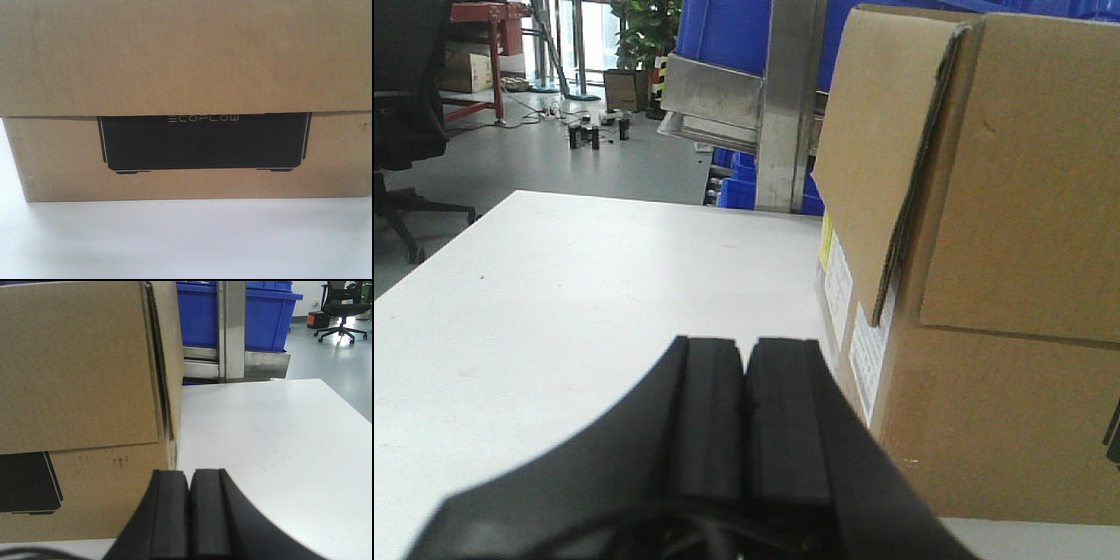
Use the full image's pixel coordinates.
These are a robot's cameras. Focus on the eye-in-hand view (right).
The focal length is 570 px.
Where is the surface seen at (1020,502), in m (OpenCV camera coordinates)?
(0.151, 0.133, 0.303)

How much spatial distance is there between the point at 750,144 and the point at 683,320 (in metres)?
0.345

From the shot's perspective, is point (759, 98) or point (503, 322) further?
point (759, 98)

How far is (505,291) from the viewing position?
0.488 meters

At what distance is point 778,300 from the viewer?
51.2cm

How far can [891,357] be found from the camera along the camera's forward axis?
0.272 metres

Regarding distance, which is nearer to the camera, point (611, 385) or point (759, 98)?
point (611, 385)

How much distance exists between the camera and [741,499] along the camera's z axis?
7.3 centimetres

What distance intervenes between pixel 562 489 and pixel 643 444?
0.51 inches

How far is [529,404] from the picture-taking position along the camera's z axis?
359 mm

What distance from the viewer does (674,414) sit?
0.277 ft

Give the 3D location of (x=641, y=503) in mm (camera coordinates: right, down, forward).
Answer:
(-10, 28, 63)

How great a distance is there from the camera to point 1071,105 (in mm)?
219

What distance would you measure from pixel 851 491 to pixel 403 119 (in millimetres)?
2067

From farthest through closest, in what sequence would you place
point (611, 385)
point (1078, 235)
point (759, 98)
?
point (759, 98) > point (611, 385) > point (1078, 235)

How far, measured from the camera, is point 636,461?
7.1 cm

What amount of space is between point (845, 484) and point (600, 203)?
0.673m
